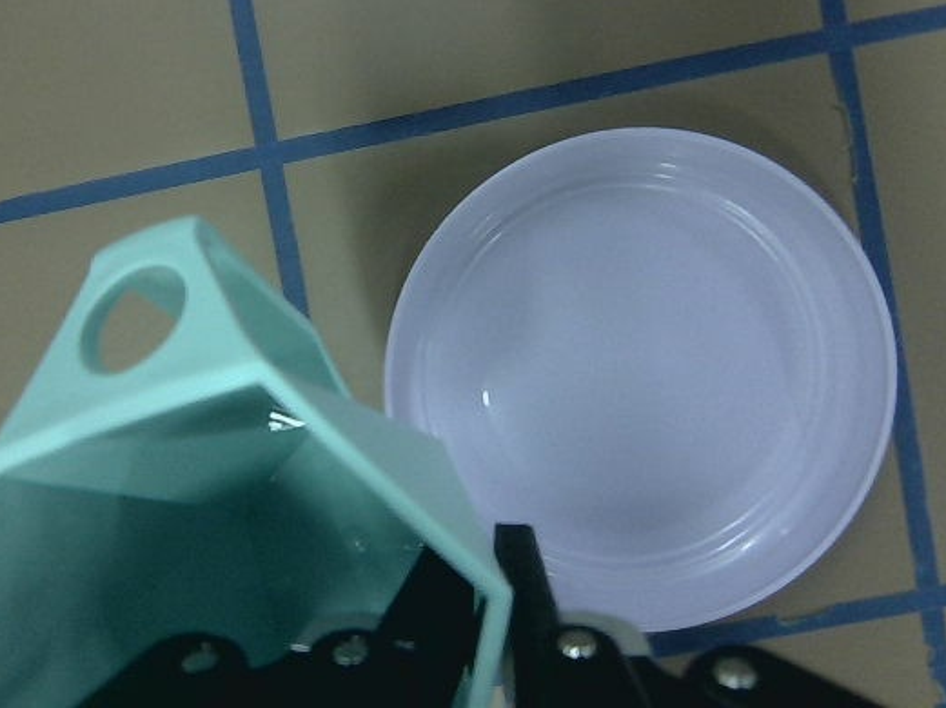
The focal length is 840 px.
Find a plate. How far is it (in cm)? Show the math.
Position in the image: (643, 344)
Edges: (492, 178), (823, 551)
Apparent span = √((823 − 492)² + (551 − 178)²) = 499 px
Actual span ≈ 19.7 cm
Depth = focal length × actual span / apparent span = 840 × 19.7 / 499 = 33.2 cm
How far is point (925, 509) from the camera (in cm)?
35.2
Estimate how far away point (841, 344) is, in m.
0.338
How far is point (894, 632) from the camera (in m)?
0.355
